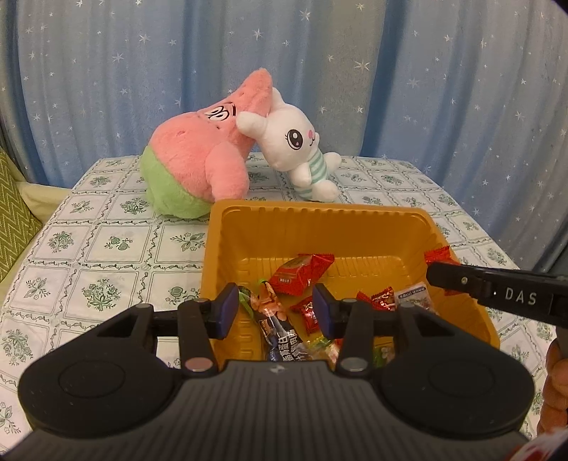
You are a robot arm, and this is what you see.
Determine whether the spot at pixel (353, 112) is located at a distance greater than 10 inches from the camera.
yep

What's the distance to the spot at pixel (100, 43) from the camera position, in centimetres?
48.5 centimetres

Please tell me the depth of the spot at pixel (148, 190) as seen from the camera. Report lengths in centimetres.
34.9 centimetres

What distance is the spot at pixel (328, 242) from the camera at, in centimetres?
31.0 centimetres

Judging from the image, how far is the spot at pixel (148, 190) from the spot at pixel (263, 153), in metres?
0.175 metres

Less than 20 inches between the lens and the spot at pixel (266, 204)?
yep

